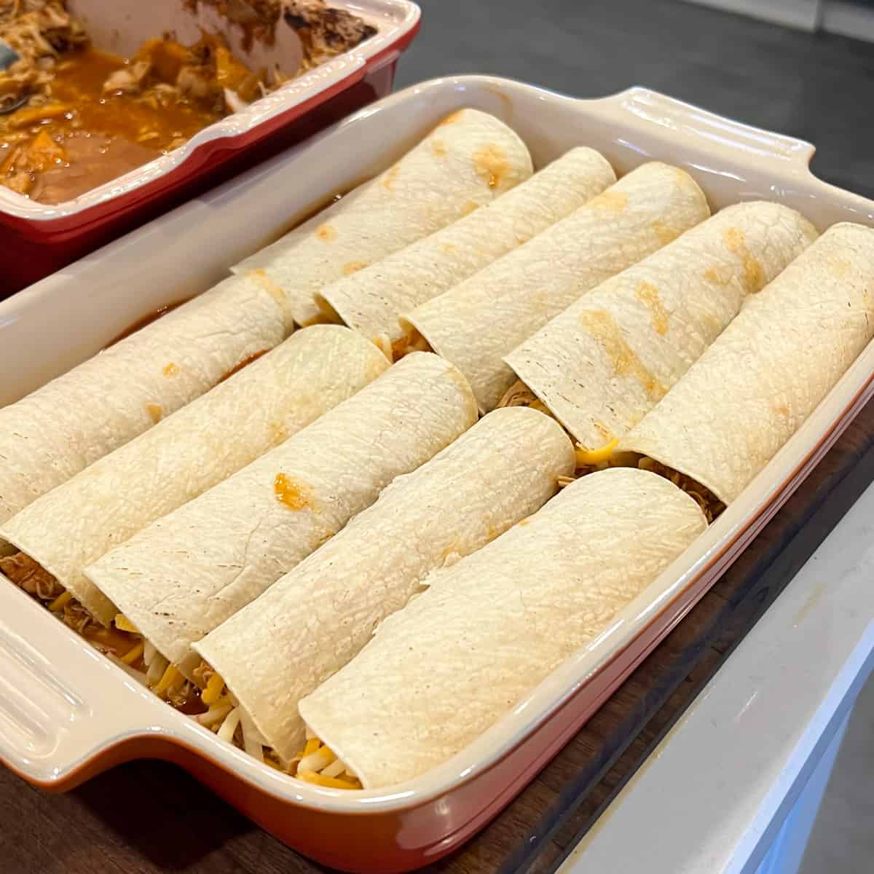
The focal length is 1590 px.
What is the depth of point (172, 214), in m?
0.61
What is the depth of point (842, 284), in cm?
60.6
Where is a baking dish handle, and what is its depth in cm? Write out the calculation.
Location: (703, 127)
Endpoints: (586, 101), (810, 159)
Span in the image = √((810 - 586)² + (159 - 101)²) = 231 px
Physical span ≈ 9.9 cm
Depth = focal length × physical span / span in the image = 1590 × 9.9 / 231 = 68.1 cm
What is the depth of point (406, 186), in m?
0.67
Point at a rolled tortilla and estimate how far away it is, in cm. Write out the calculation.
Location: (499, 625)
Endpoints: (335, 751), (677, 489)
Span in the image = √((677 - 335)² + (751 - 489)²) = 431 px
Physical span ≈ 13.3 cm
Depth = focal length × physical span / span in the image = 1590 × 13.3 / 431 = 49.1 cm
